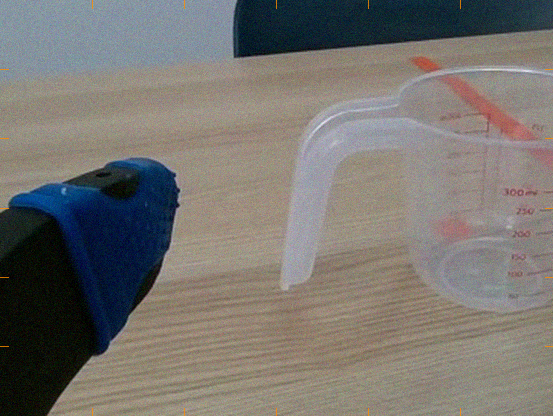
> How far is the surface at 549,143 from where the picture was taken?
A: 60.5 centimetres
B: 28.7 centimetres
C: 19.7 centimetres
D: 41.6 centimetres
C
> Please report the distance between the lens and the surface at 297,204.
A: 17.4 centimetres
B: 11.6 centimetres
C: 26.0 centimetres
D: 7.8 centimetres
C
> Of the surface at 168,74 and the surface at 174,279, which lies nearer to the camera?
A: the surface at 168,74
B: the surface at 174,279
B
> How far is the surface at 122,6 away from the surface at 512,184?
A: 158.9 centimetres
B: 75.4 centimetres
A
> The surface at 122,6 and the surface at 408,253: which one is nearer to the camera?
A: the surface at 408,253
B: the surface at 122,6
A
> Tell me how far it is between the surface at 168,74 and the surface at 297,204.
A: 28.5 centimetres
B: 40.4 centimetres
B
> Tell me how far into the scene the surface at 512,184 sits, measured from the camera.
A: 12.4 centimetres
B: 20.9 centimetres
B
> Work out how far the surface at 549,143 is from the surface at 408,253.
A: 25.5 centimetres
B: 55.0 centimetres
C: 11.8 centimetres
C
